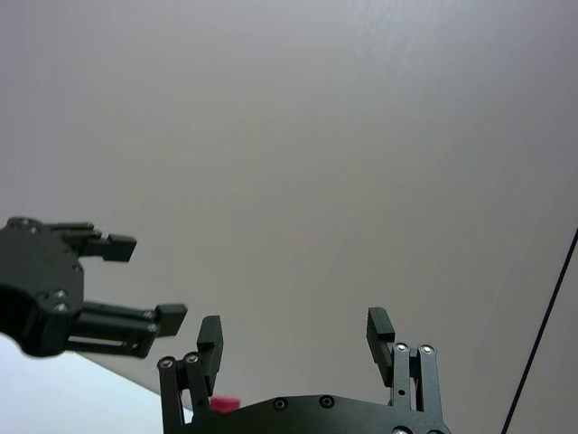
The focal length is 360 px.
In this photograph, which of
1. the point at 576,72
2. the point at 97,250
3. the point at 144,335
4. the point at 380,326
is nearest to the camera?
the point at 380,326

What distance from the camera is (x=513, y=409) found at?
35.3 centimetres

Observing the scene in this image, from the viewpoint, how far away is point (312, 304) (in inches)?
15.47

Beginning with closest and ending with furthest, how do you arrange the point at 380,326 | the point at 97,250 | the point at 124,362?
1. the point at 380,326
2. the point at 97,250
3. the point at 124,362

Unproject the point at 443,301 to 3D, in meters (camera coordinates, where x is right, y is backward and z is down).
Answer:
(0.164, -0.368, 0.088)

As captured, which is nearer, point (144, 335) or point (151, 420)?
point (144, 335)

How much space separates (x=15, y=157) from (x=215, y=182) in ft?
0.93

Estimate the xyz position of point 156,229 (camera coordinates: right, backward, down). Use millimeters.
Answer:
(-157, -429, 14)

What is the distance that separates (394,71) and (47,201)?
453 millimetres

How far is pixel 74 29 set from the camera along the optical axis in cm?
46.1

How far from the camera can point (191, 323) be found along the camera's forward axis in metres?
0.42

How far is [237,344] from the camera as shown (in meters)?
0.41

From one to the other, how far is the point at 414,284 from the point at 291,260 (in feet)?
0.44

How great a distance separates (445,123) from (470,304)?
190 mm

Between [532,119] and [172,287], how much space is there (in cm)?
43.1

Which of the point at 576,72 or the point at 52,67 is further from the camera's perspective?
the point at 52,67

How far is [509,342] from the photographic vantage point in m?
0.35

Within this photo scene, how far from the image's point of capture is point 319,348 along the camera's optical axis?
0.39 meters

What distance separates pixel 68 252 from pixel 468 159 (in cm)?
36.5

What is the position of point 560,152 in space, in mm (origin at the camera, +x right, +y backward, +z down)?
(274, -352, -65)

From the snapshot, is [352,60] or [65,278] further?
[352,60]

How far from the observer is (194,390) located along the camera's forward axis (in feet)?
0.42

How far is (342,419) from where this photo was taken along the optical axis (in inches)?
3.90
